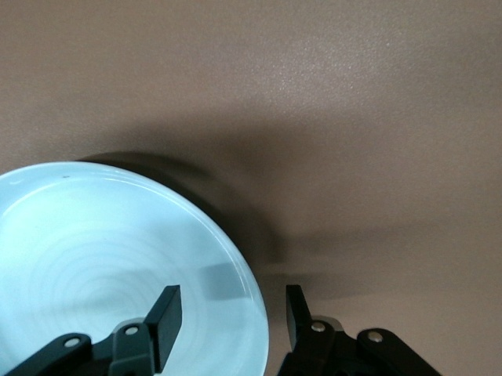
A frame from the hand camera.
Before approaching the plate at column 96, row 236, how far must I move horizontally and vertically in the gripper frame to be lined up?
Left by 7.5 centimeters, then up by 3.3 centimeters
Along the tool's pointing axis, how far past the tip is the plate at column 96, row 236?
0.7 centimeters
